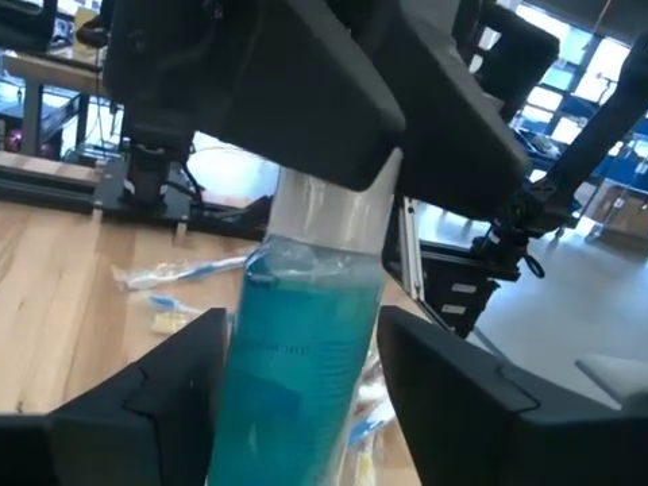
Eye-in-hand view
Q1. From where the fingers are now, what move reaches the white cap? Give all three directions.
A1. 0.2cm to the right, 3.3cm up, 1.8cm back.

